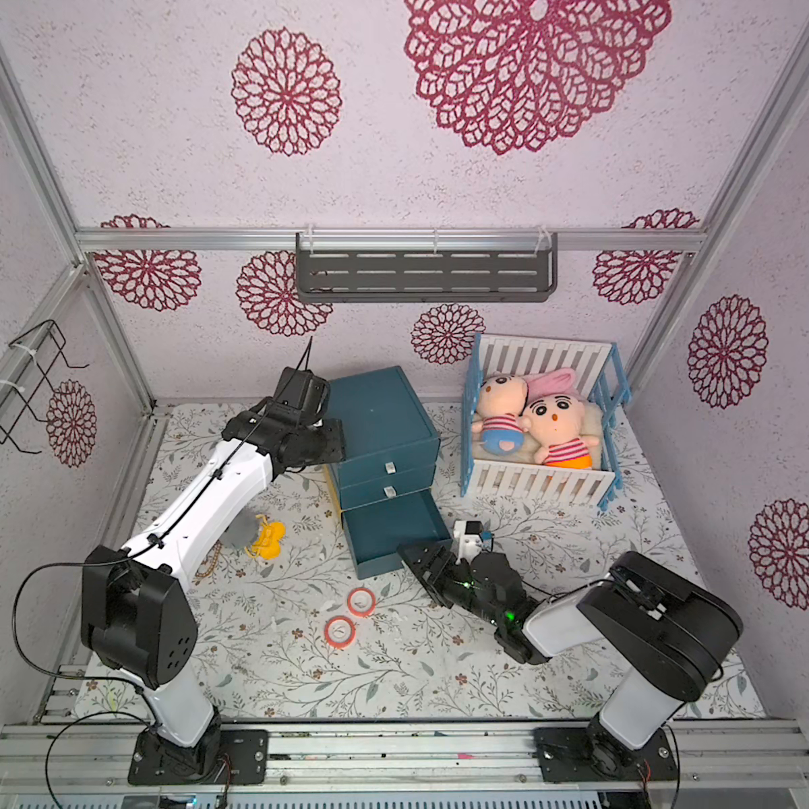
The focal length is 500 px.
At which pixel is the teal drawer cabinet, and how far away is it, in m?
(382, 489), 0.940 m
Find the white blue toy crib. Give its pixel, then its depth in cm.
(598, 367), 109.0 cm
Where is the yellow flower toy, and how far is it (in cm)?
(268, 545), 98.9 cm
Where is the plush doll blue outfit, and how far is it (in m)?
(501, 398), 1.046 m
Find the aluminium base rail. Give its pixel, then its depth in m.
(712, 755), 0.774 m
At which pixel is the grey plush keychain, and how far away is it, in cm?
(243, 532), 94.5 cm
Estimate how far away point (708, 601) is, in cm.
49.8
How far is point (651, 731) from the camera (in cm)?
59.0
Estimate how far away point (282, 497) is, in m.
1.068
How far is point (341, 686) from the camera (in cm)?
82.4
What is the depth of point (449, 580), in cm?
80.6
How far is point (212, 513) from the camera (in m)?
0.509
